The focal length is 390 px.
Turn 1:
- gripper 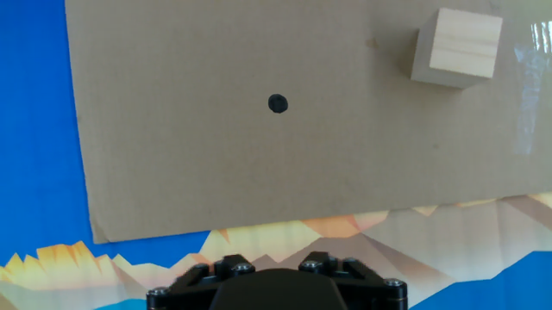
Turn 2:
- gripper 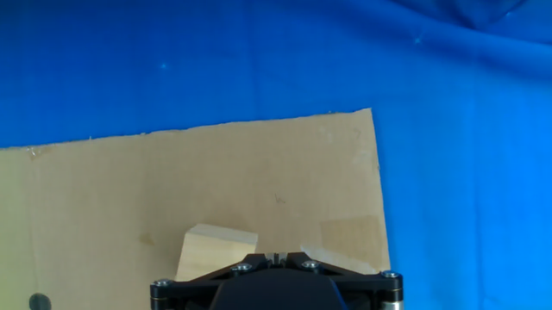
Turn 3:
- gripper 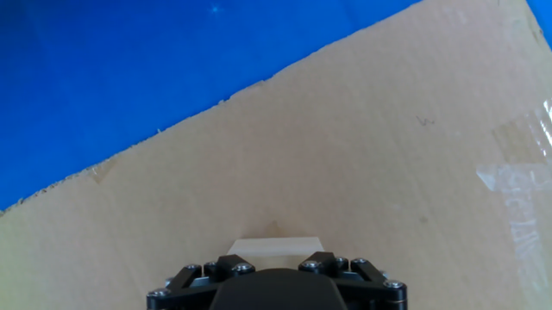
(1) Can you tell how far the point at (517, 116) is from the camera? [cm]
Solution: 28
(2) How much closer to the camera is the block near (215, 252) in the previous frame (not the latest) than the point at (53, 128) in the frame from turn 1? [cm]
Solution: 12
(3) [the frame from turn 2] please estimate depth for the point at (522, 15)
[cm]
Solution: 40
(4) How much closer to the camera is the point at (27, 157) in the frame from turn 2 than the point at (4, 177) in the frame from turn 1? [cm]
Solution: 6
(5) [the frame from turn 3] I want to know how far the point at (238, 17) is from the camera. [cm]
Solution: 30
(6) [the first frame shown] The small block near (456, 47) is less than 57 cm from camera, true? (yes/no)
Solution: yes
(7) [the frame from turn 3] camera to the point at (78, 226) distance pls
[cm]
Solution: 30
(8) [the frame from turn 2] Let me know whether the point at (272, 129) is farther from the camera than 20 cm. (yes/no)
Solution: yes
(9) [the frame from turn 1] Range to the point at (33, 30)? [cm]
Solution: 45
